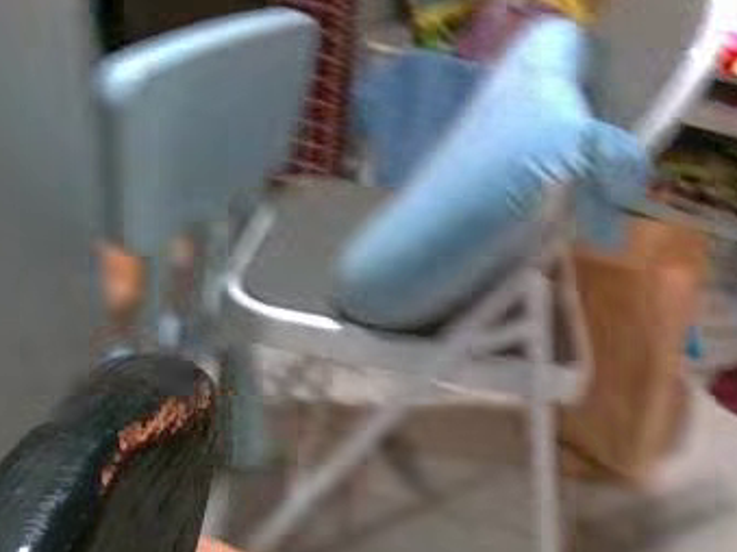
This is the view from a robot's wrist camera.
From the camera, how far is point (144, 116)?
0.808m

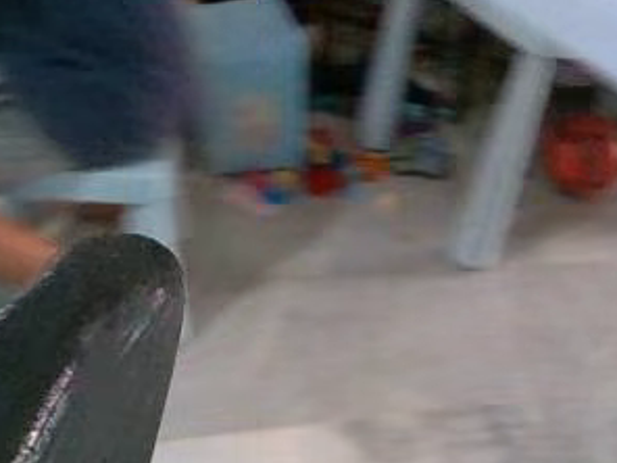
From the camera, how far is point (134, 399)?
0.089m

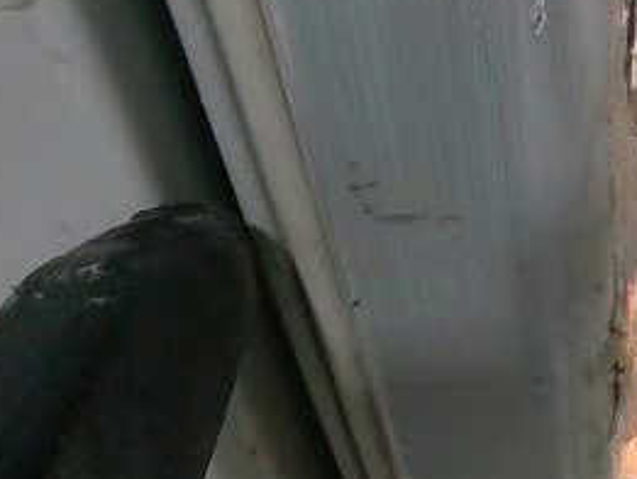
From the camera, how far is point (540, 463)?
0.129m

